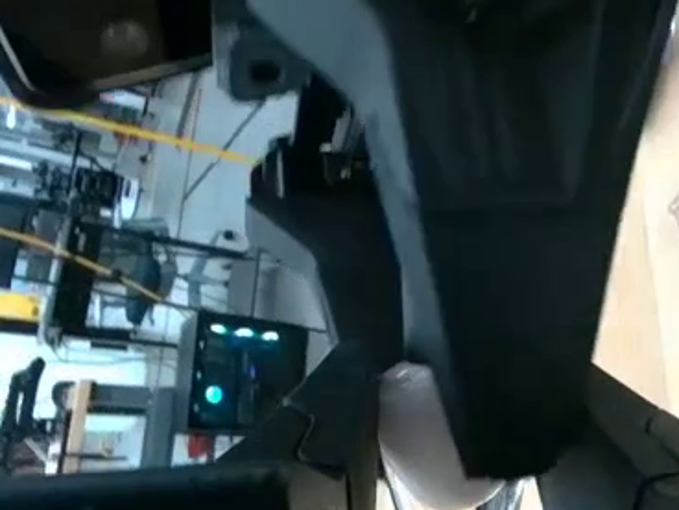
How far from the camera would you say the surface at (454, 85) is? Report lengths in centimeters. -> 7.2 cm
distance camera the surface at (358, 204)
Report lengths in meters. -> 0.150 m
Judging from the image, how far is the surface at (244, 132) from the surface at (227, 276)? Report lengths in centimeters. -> 111.6 cm
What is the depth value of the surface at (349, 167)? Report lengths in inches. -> 6.0 in
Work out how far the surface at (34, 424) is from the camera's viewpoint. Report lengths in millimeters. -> 2665 mm
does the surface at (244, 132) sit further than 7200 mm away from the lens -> no
